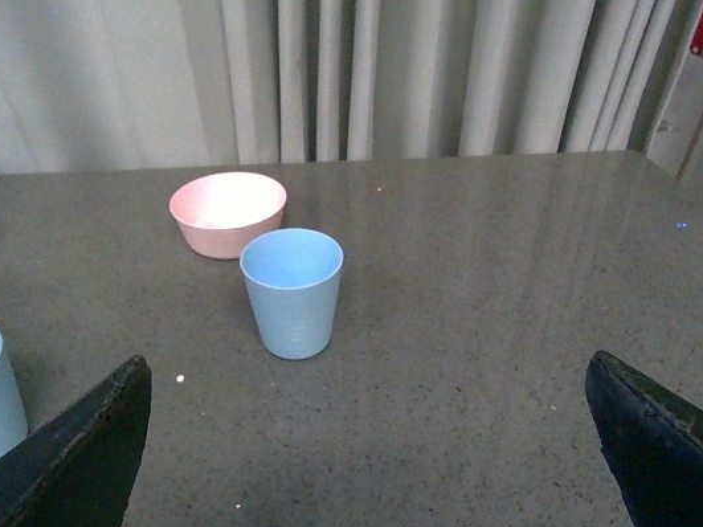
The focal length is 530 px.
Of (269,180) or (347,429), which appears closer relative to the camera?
(347,429)

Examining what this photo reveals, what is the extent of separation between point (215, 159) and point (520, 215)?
1.339 feet

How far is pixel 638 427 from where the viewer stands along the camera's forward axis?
8.8cm

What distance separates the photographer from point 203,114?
68.0 centimetres

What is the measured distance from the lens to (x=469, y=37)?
2.205ft

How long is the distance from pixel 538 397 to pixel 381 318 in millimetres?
139

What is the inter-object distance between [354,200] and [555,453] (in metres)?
0.376

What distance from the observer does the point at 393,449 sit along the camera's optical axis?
35.1cm

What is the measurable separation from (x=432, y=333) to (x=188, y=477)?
0.723ft

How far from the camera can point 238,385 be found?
0.393 metres

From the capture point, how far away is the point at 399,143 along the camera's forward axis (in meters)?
0.743

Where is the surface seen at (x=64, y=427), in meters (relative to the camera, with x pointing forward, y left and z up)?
(0.075, 0.042, -0.024)

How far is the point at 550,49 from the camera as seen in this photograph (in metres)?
0.662

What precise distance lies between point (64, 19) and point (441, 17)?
0.451 m

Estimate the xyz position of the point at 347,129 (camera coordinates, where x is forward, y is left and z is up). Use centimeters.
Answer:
(72.1, 0.6, 18.5)

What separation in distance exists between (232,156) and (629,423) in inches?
27.11

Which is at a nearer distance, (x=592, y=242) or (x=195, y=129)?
(x=592, y=242)

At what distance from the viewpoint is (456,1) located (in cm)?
63.5

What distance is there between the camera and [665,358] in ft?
1.410

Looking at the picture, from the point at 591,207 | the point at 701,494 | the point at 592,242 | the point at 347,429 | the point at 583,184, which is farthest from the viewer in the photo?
the point at 583,184

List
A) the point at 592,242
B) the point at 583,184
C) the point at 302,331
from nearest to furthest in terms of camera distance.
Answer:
the point at 302,331
the point at 592,242
the point at 583,184

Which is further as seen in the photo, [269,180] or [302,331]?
[269,180]

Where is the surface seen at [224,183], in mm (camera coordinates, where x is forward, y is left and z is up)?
(599, 147, 92)
